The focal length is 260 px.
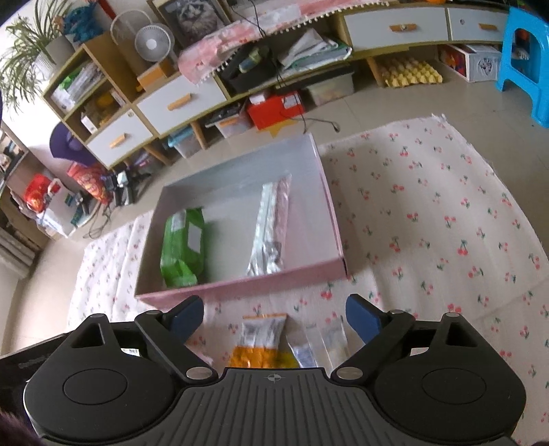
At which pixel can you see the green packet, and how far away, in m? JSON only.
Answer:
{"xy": [184, 247], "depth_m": 0.290}

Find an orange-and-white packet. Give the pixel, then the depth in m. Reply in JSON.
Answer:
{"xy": [263, 340], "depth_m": 0.225}

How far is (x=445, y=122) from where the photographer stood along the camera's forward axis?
11.39 inches

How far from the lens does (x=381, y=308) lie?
21.7 centimetres

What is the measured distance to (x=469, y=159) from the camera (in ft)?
0.81

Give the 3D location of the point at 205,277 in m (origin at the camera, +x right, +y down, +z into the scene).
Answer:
(-0.088, 0.052, 0.312)

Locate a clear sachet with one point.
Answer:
(329, 340)

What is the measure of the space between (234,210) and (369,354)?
1.034 ft

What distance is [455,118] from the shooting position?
0.70m

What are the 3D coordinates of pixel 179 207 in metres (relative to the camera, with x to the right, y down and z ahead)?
(-0.160, -0.049, 0.404)

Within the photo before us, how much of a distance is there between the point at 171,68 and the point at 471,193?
3.668ft

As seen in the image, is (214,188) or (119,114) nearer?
(214,188)

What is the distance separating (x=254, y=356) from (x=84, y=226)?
173.9 centimetres

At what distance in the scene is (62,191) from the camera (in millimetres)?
1297

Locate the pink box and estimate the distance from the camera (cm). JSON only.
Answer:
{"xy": [247, 283], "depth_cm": 24.2}

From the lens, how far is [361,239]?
10.33 inches

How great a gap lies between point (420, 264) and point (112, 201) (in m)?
1.56

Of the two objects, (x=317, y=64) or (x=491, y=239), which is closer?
(x=491, y=239)

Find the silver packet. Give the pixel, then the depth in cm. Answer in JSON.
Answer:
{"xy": [269, 233], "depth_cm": 27.1}

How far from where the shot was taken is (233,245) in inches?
12.79

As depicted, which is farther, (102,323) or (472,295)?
(472,295)

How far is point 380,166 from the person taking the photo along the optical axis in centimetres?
30.6
